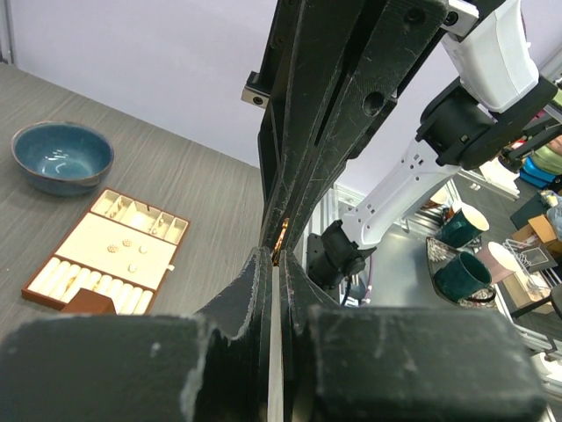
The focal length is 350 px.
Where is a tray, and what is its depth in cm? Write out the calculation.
Position in the image: (118, 252)
Opposite edges: (62, 241), (162, 281)
Apparent span = √((162 − 62)² + (281 − 241)²) = 108 px
Actual span ≈ 15.4 cm
Distance from the camera = focal length × actual span / apparent span = 350 × 15.4 / 108 = 49.9 cm
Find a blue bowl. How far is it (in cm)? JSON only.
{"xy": [65, 158], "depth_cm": 59.3}
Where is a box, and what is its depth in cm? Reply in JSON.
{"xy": [537, 232], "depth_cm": 298.2}
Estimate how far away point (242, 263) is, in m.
0.634
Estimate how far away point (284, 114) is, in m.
0.147
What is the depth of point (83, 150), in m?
0.604
